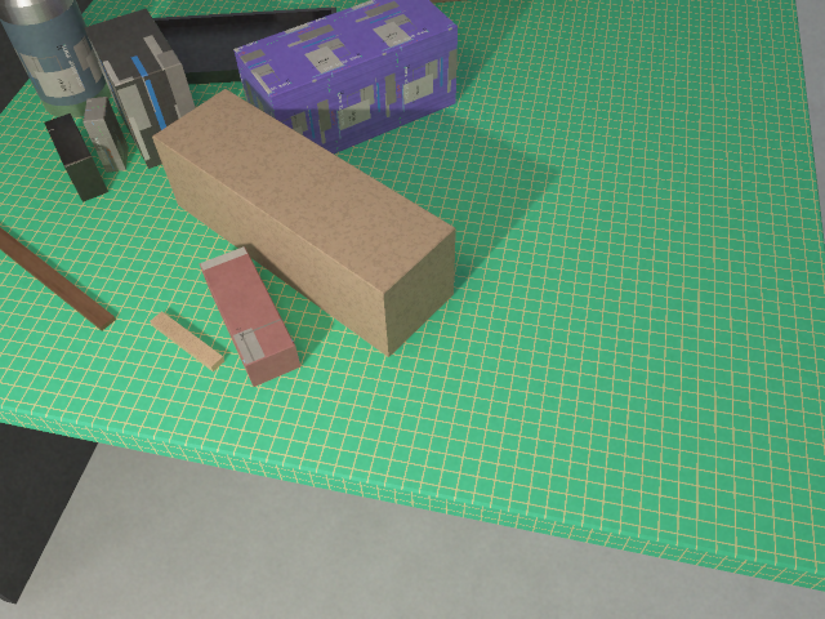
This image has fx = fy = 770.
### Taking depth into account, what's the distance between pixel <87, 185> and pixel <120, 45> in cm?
~12 cm

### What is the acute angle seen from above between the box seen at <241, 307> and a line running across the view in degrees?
~63°

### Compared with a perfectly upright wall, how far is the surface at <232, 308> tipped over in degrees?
~90°

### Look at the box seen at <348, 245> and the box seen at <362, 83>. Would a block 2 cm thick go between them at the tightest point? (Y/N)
N

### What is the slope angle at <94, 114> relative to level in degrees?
~2°

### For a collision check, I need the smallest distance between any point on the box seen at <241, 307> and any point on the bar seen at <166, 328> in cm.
~1 cm

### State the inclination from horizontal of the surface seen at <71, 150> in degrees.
~0°

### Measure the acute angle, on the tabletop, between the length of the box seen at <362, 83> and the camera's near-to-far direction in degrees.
~61°

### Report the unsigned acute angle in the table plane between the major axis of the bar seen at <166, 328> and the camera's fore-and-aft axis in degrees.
~50°

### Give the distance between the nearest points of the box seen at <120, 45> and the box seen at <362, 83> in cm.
~5 cm

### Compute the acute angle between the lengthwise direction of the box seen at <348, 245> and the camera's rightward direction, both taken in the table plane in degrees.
~41°

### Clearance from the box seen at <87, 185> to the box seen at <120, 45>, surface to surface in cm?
~4 cm

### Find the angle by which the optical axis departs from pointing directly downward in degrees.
~36°

